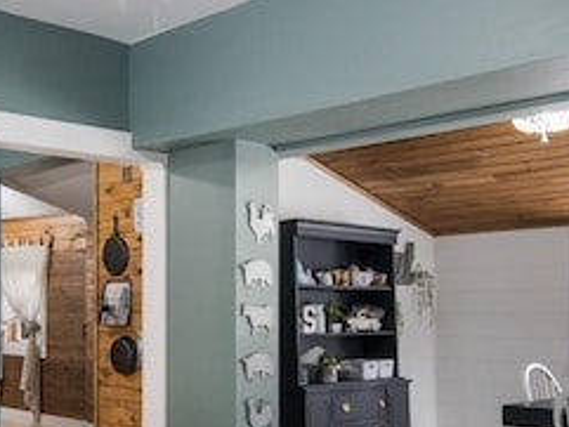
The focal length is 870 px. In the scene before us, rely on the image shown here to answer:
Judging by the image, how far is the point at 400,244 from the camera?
6504mm

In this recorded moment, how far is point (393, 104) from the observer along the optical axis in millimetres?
3796

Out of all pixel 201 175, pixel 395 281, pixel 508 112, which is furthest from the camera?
pixel 395 281

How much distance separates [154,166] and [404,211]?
2.32m

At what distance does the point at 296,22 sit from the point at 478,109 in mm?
873

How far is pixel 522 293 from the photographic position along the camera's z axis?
21.3 feet

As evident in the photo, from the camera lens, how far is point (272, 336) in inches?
184

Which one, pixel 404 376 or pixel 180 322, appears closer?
pixel 180 322

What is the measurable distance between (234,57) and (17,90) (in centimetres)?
105

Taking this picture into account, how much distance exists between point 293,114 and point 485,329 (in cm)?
331

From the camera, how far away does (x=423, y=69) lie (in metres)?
3.50

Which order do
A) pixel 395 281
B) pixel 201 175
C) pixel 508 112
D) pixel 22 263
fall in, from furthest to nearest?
1. pixel 22 263
2. pixel 395 281
3. pixel 201 175
4. pixel 508 112

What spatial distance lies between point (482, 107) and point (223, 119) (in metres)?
1.18

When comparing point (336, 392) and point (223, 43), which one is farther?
point (336, 392)

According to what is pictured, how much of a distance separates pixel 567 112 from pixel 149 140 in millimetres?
2030

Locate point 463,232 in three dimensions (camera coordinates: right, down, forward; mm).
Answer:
(1315, 159, 6731)

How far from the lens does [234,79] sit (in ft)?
13.8

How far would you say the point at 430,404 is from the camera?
673 centimetres

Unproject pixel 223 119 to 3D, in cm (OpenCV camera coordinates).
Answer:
(-30, -45, 424)

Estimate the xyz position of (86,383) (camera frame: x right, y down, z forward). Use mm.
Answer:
(-1848, 1579, 7841)

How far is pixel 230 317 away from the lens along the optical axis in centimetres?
446

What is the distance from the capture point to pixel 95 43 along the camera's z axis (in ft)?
14.9

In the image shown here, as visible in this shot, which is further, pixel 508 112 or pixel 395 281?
pixel 395 281
